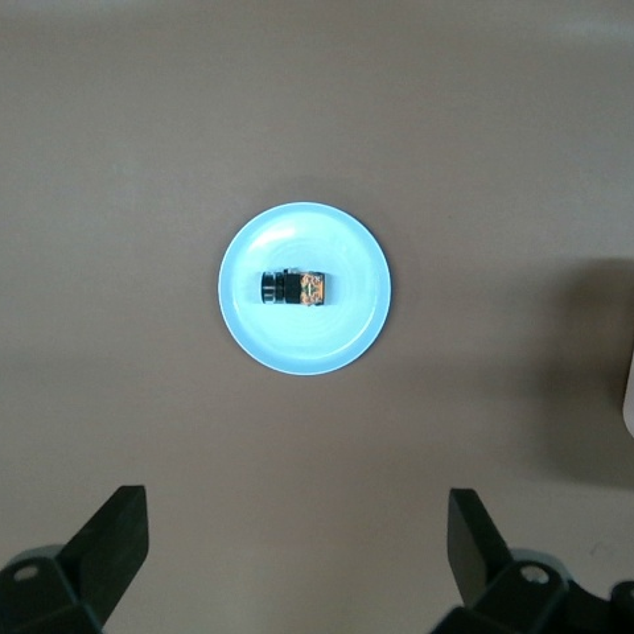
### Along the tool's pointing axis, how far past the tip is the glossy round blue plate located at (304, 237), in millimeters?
399 millimeters

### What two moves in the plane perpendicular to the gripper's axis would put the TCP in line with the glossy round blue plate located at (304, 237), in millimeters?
left by 18 millimeters, up by 120 millimeters

